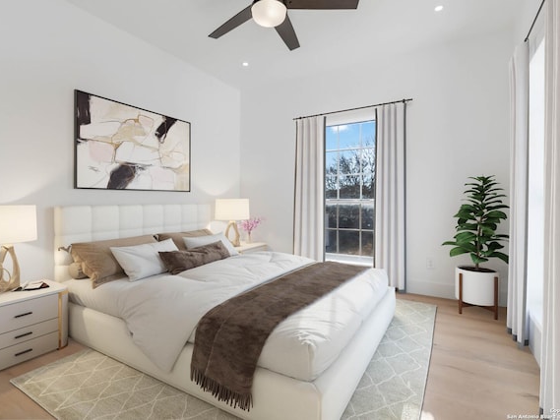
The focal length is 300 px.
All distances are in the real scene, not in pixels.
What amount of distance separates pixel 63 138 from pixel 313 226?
3209mm

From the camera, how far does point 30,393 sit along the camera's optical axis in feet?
6.25

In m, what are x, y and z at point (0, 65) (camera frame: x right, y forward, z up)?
(-2.30, 2.48, 1.19)

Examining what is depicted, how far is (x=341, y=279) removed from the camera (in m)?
2.62

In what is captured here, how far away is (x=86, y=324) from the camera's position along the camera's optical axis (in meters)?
2.49

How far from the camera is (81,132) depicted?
9.88ft

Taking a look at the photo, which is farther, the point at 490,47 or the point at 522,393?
the point at 490,47

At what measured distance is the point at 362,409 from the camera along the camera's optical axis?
1801mm

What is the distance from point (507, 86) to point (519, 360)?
2.85 m

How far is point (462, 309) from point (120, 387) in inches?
131

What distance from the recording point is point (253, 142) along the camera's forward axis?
516 centimetres

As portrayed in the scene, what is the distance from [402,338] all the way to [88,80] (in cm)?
391

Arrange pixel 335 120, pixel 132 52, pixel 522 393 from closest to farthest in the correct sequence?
pixel 522 393, pixel 132 52, pixel 335 120

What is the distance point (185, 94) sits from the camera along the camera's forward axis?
4.19m

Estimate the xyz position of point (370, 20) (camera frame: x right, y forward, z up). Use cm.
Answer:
(94, 319, 198)

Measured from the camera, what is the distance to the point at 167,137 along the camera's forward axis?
391cm

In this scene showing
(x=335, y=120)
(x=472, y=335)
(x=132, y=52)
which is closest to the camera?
(x=472, y=335)

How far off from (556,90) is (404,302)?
275 cm

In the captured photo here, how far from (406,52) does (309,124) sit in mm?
1542

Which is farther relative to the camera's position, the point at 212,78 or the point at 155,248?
the point at 212,78

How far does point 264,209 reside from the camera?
5.10 meters

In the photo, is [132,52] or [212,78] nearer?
[132,52]

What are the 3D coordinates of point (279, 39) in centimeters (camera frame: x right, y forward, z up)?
(-1, 357, 199)
